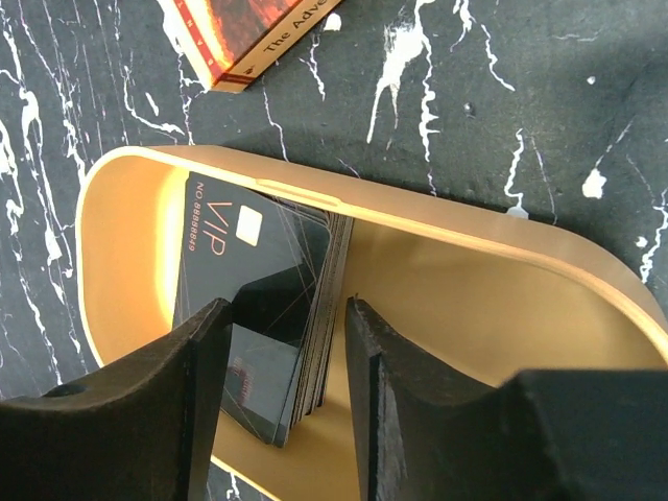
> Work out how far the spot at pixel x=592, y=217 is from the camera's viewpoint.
The spot at pixel x=592, y=217 sits about 122 mm away.
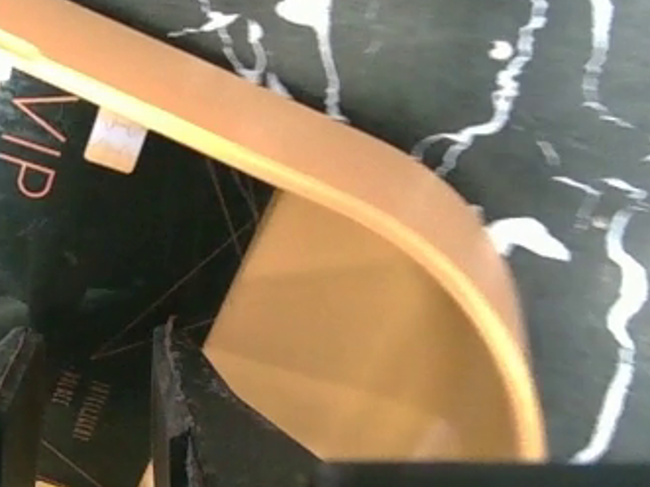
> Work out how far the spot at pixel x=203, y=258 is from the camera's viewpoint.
The spot at pixel x=203, y=258 sits about 147 mm away.
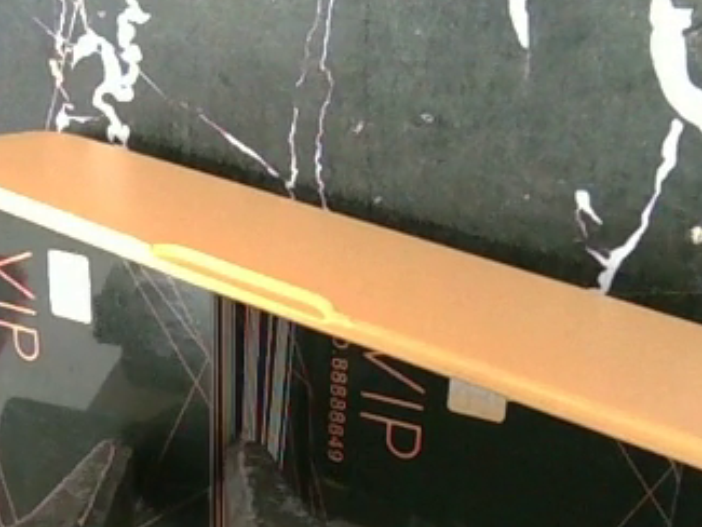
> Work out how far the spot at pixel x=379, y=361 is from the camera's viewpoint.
The spot at pixel x=379, y=361 sits about 140 mm away.
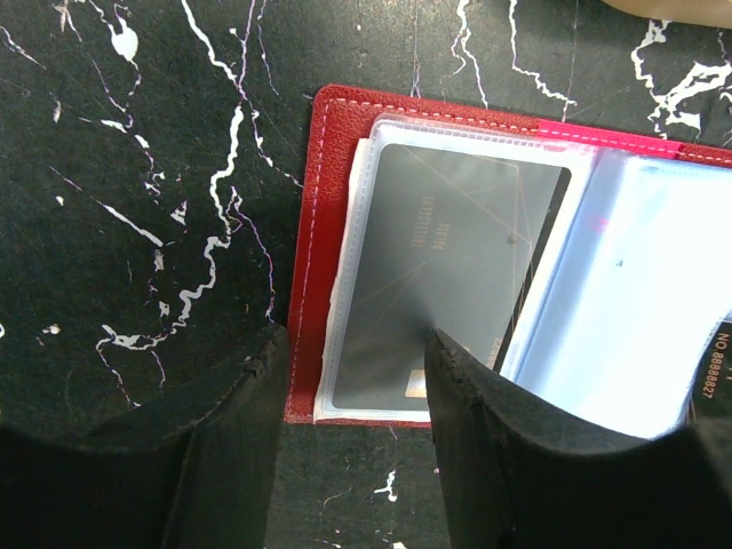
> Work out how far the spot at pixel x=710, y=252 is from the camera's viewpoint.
The spot at pixel x=710, y=252 sits about 144 mm away.
